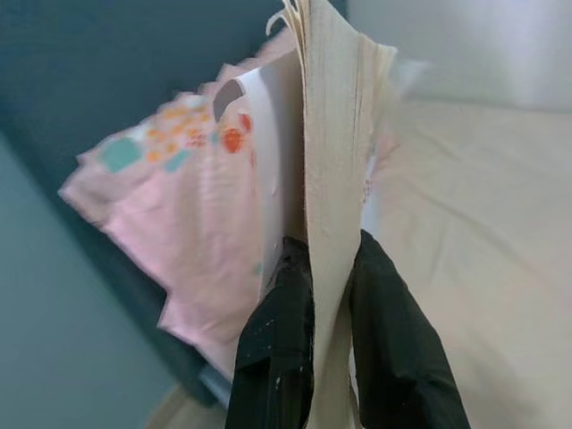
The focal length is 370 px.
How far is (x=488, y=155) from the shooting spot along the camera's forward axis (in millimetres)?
817

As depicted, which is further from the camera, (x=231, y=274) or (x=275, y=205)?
(x=231, y=274)

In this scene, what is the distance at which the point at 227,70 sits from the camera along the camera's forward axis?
22.11 inches

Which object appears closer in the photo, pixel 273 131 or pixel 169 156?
pixel 273 131

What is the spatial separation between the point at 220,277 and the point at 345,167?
480 mm

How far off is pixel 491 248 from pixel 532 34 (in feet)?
1.871

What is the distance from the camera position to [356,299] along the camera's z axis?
0.075 m

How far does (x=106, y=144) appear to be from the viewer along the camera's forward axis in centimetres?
47.7

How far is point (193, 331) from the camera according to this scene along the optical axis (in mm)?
577

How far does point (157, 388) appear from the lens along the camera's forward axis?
0.862 meters

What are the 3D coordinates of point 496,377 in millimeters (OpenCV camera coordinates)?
(261, 205, 455)

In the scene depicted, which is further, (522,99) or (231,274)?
(522,99)

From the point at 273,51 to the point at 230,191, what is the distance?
0.300 m

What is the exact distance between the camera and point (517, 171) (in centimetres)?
77.5

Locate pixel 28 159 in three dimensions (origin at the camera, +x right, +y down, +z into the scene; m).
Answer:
(-0.342, -0.072, 0.477)

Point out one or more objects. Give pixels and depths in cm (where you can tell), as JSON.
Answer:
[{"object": "dark teal headboard", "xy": [107, 63]}, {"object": "book", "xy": [332, 161], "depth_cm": 8.1}]

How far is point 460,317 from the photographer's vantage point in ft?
1.713

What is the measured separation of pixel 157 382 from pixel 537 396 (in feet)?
2.497
